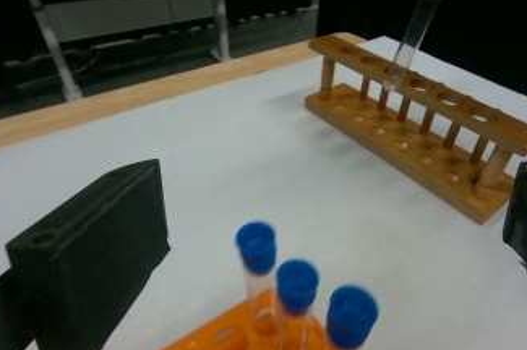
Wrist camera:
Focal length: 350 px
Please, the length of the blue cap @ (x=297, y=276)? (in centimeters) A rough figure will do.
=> About 2 cm, I think.
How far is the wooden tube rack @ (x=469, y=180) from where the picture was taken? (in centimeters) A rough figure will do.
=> 33 cm from the camera.
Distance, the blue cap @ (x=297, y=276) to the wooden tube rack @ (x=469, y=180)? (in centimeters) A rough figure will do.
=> Estimated: 25 cm.
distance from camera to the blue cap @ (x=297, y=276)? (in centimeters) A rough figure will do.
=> I'd estimate 13 cm.
